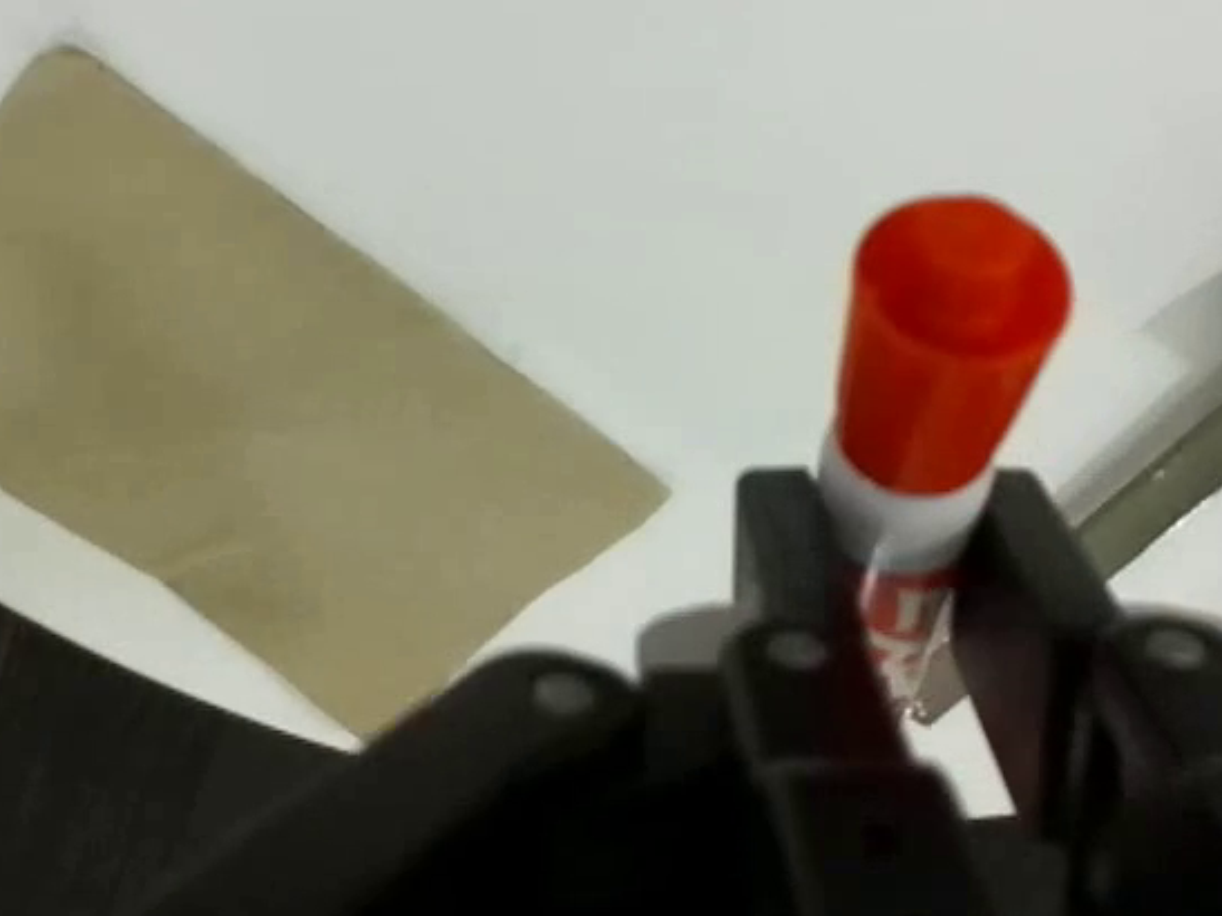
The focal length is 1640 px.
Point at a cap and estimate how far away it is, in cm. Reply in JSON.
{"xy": [957, 264], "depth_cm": 13.0}
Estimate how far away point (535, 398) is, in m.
0.35
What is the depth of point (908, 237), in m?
0.13
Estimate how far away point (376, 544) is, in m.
0.38
